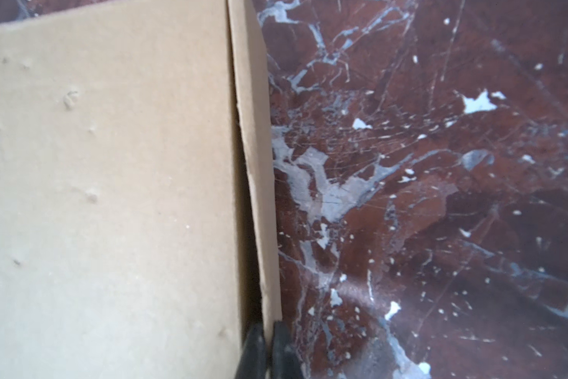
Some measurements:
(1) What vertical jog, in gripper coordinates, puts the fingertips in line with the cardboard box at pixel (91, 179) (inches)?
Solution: Up by 1.8 inches
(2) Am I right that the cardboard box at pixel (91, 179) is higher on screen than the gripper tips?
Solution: Yes
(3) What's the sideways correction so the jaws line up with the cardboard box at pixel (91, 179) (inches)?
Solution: Left by 2.5 inches
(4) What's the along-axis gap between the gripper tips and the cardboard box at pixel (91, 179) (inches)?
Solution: Approximately 0.9 inches
